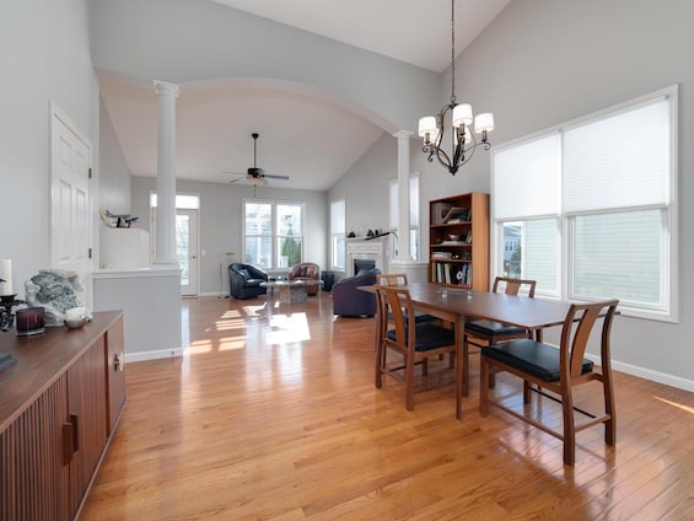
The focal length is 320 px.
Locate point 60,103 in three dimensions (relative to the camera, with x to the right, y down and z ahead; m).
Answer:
(-2.22, -1.21, 2.41)

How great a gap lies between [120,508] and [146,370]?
1.77m

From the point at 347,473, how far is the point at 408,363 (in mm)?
880

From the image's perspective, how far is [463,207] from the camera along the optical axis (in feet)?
15.4

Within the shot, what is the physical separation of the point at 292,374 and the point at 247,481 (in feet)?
4.35

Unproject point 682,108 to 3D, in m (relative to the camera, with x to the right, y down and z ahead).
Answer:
(2.67, -1.21, 2.71)

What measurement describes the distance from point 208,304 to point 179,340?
11.4 ft

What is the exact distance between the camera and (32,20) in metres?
1.97

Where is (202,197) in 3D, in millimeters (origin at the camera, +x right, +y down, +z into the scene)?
(-3523, -1527, 7688)

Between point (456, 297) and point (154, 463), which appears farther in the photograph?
point (456, 297)

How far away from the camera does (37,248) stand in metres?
2.10

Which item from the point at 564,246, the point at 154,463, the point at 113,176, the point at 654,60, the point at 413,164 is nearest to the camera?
the point at 154,463

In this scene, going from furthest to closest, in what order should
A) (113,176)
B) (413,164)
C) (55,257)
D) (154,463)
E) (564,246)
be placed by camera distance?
(413,164) → (113,176) → (564,246) → (55,257) → (154,463)

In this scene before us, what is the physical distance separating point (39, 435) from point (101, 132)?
173 inches

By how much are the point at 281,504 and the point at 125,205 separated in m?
6.27

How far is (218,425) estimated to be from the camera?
6.82 feet

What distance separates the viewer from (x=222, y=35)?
3565 mm

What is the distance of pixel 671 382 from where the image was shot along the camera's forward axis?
9.18 feet

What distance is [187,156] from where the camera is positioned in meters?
6.39

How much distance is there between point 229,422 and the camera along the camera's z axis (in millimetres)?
2124

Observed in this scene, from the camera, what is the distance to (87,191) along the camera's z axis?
3.05 metres

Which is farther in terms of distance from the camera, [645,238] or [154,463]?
[645,238]

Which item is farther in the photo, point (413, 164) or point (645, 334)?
point (413, 164)
